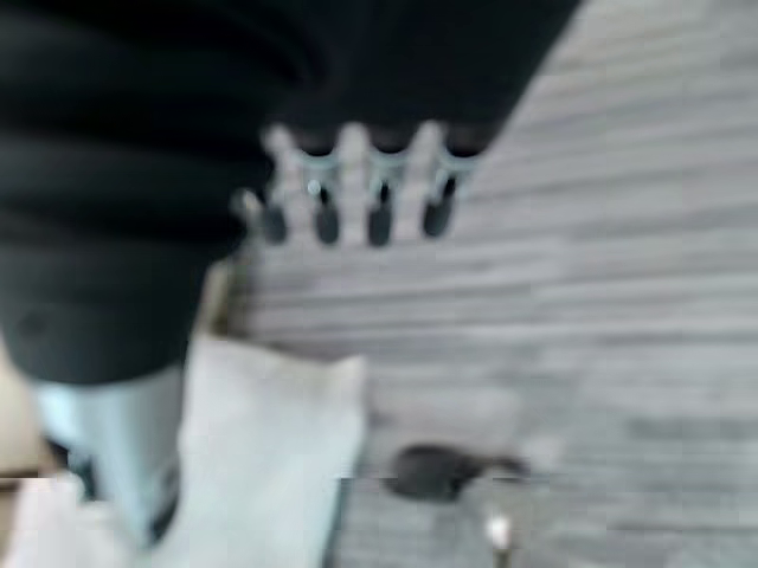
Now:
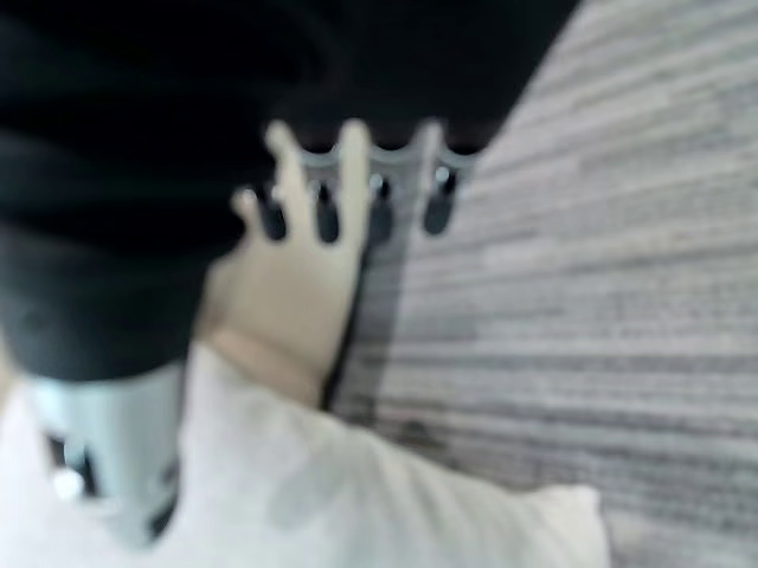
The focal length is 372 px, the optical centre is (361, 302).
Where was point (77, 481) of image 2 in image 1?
moved
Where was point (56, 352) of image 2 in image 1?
on the gripper
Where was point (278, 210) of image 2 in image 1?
on the gripper
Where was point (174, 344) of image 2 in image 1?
on the gripper
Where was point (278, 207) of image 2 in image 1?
on the gripper
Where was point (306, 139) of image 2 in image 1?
on the gripper
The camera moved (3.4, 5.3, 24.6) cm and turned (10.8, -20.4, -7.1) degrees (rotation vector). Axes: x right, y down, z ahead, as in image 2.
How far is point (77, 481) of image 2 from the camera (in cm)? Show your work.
Same point in image 1: it moved, so can't triangulate
Depth by eye ≈ 10.2 cm
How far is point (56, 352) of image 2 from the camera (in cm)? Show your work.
Same point in image 1: it moves with the camera, so can't triangulate
Depth by eye ≈ 7.0 cm
